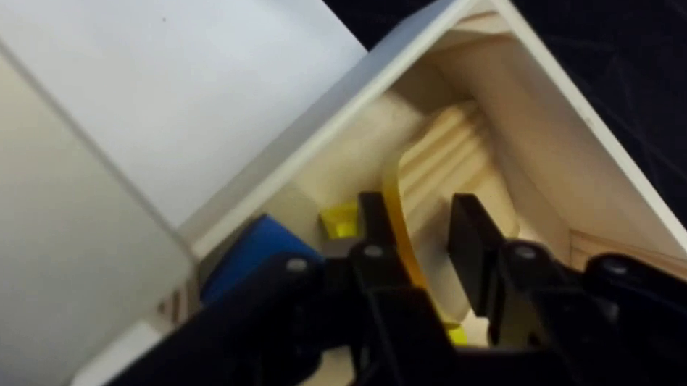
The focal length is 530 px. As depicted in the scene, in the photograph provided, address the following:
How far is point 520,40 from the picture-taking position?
5.38 inches

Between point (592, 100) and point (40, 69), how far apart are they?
116.3 cm

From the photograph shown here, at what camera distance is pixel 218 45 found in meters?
0.187

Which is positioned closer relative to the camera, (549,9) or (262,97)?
(262,97)

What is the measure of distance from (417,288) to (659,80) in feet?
4.229

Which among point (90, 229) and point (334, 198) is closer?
point (90, 229)

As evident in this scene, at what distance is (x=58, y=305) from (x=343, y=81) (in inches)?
5.48

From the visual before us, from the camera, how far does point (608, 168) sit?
16.4cm

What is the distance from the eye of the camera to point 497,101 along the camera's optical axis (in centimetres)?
18.0

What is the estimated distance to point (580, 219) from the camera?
212 mm

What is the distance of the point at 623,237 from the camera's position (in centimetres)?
19.8

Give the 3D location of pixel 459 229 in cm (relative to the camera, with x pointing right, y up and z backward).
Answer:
(3.4, -1.0, -15.7)

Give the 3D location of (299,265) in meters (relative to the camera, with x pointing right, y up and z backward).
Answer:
(-0.010, -0.016, -0.119)

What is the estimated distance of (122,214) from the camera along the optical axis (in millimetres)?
64

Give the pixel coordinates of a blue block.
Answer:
(261, 250)

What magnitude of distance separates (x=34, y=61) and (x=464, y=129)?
0.497 ft

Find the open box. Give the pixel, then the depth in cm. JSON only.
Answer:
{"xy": [548, 125], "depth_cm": 16.8}

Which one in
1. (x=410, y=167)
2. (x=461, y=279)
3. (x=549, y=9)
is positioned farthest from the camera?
(x=549, y=9)

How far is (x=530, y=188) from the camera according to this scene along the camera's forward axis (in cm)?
21.8
